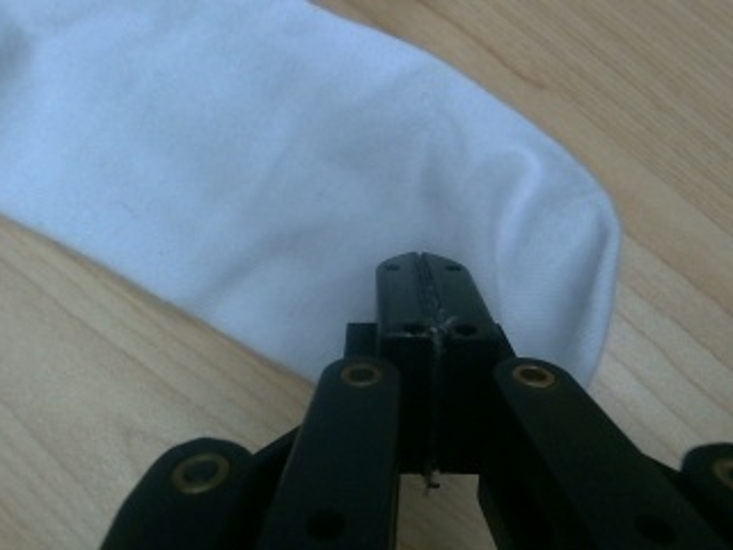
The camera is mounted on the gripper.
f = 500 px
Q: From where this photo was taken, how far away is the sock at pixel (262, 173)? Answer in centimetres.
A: 11.7 cm
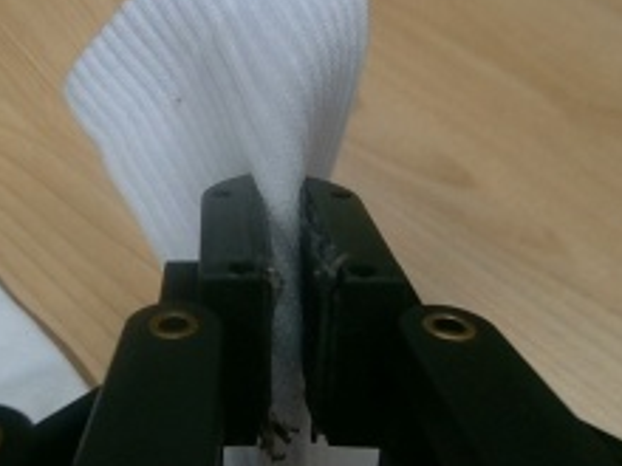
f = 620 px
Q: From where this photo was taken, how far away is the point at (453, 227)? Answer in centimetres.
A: 22.5 cm
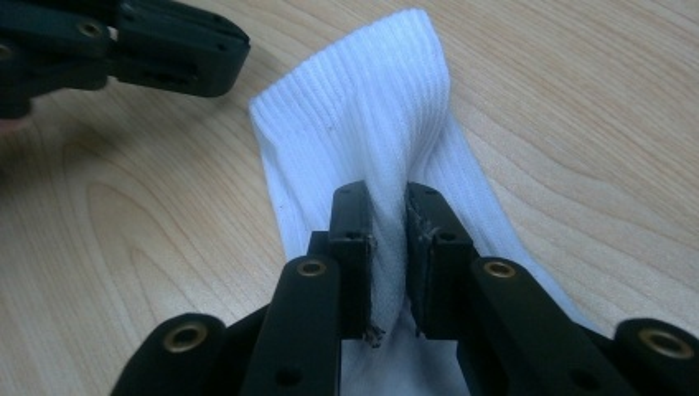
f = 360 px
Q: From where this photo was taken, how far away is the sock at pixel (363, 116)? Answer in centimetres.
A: 9.7 cm
